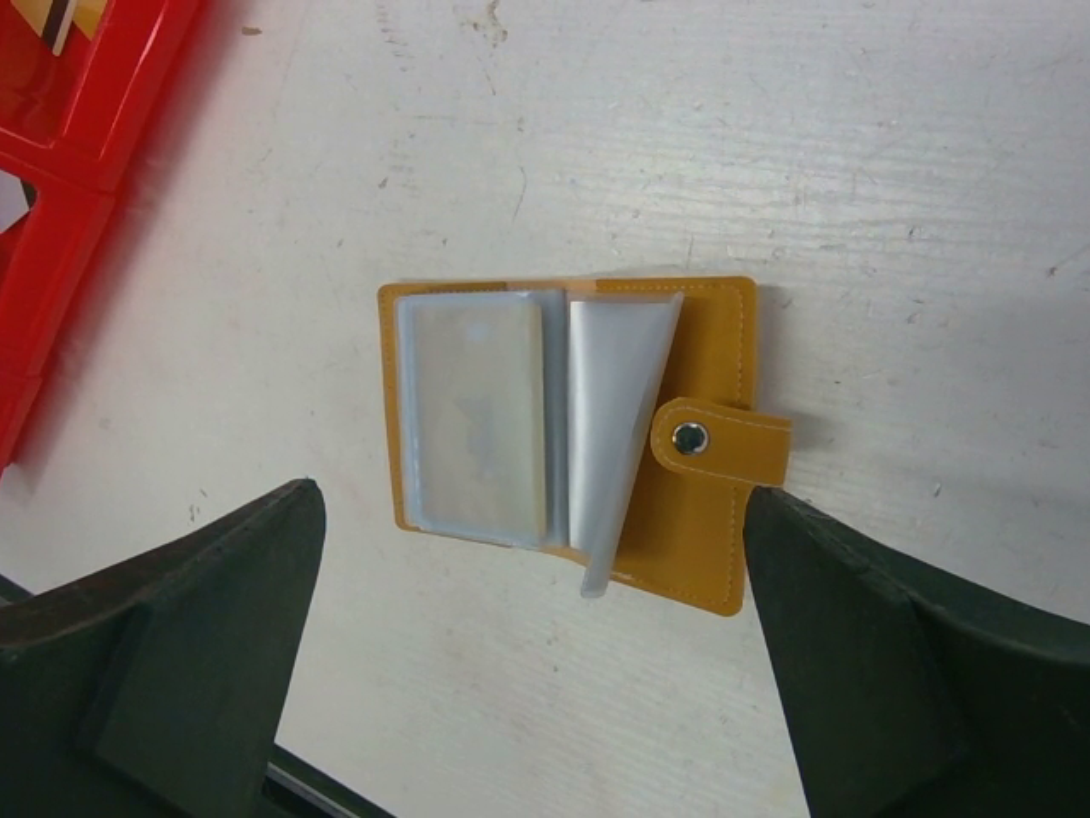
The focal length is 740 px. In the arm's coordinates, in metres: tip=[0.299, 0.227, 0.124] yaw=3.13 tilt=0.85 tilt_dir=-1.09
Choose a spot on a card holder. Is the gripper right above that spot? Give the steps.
Card holder: at (624, 353)
Going straight down, the gripper lands at: (670, 431)
Gap right in the picture ~ -0.022 m
Gap up in the picture ~ 0.022 m
Picture right, in the arm's axes = (cos(yaw), sin(yaw)) = (cos(3.13), sin(3.13)) = (-1.000, 0.012)
Picture up, in the arm's axes = (-sin(yaw), cos(yaw)) = (-0.012, -1.000)
Move = gap right * picture right + gap up * picture up = -0.022 * (-1.000, 0.012) + 0.022 * (-0.012, -1.000) = (0.022, -0.022) m
Goal = tip + move = (0.299, 0.227) + (0.022, -0.022) = (0.321, 0.205) m
Distance to move = sqrt(0.022**2 + (-0.022)**2) = 0.031 m
Lined up (within 0.02 m)? 0.031 >= 0.02, so no
